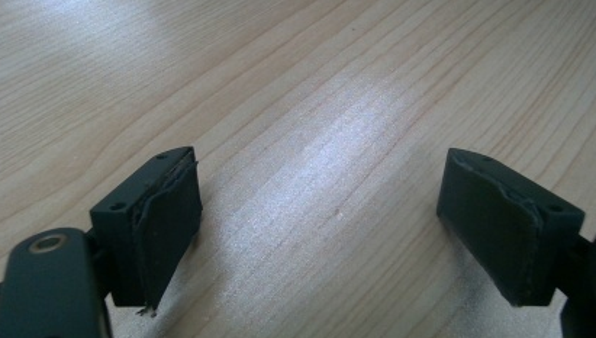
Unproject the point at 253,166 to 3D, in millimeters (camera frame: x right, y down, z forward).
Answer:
(-15, -1, 109)

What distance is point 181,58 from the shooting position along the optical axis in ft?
0.424

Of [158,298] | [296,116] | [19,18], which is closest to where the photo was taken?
[158,298]

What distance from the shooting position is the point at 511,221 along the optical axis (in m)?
0.051

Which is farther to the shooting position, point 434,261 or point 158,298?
point 434,261

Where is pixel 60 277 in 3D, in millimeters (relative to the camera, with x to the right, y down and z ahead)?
(-35, 16, 46)

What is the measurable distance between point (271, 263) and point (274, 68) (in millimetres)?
76

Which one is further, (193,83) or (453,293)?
(193,83)

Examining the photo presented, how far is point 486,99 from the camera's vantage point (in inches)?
4.80

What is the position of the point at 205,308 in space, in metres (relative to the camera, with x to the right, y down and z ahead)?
(-0.027, 0.040, 0.090)

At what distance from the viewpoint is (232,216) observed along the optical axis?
101 millimetres

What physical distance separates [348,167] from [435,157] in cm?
3.2

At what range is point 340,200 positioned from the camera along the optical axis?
0.341ft

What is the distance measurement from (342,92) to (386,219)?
5.2 centimetres

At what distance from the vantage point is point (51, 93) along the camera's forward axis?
0.397ft

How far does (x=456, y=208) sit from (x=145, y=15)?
0.147 metres

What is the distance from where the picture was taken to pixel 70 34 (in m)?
0.134

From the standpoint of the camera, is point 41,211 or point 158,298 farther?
point 41,211

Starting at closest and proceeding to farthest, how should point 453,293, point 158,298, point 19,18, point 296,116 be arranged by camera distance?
point 158,298, point 453,293, point 296,116, point 19,18

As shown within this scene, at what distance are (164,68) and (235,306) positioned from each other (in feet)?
0.313

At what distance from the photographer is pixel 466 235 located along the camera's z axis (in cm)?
6.3

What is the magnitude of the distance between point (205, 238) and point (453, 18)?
0.461 feet

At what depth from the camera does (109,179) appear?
10.6 centimetres
